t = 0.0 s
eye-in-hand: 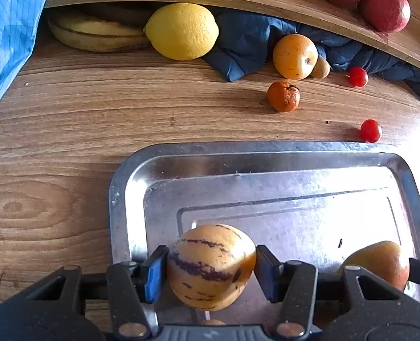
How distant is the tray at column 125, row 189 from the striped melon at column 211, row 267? Roughly 80 mm.
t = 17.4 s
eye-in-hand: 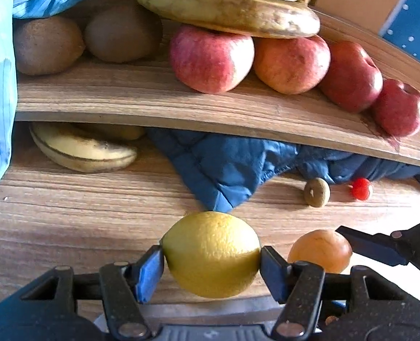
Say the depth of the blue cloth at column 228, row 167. Roughly 223 mm.
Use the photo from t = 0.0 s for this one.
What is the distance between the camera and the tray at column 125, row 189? Roughly 165 mm.
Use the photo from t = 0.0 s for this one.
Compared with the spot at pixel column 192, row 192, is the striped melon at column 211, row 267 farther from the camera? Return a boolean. False
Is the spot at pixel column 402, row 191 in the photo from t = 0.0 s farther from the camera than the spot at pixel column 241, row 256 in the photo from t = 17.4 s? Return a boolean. True
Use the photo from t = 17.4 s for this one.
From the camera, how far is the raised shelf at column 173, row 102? Roughly 199 mm.
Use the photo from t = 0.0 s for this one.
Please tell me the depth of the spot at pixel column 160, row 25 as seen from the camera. Roughly 202 mm.
